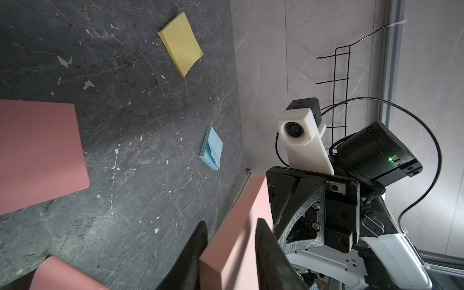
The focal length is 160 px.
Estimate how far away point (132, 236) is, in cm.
20.8
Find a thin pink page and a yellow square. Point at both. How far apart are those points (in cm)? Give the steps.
Thin pink page: at (42, 168), depth ≈ 12.8 cm
Yellow square: at (176, 34), depth ≈ 27.9 cm
Gap in the image plane ≈ 19.7 cm
Depth gap = 27.9 - 12.8 = 15.1 cm
Straight-line distance = √(gap in the image plane² + depth gap²) = √(19.7² + 15.1²) = 24.8 cm
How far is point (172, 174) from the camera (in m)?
0.28
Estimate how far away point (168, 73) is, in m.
0.27
